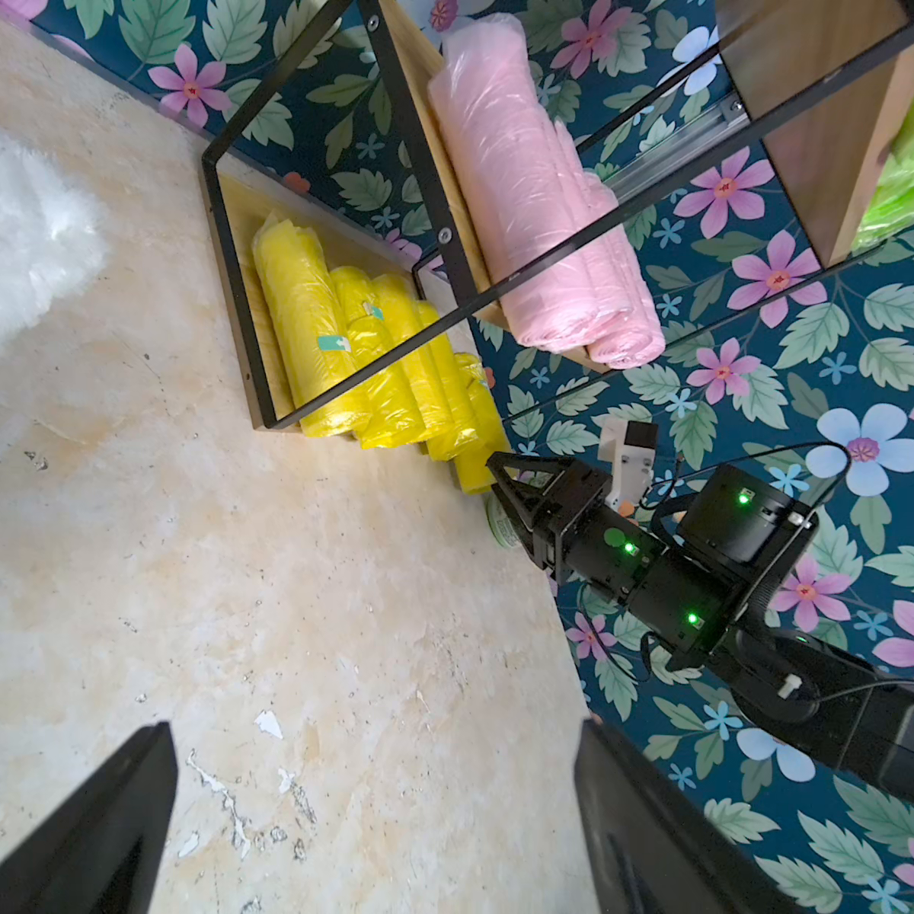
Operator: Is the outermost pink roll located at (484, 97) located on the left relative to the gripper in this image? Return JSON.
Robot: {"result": false}
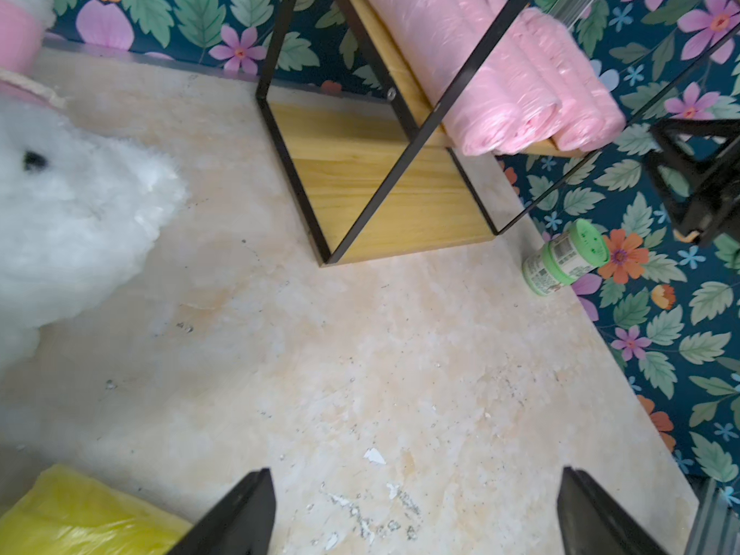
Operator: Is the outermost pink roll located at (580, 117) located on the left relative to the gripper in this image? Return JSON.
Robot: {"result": false}
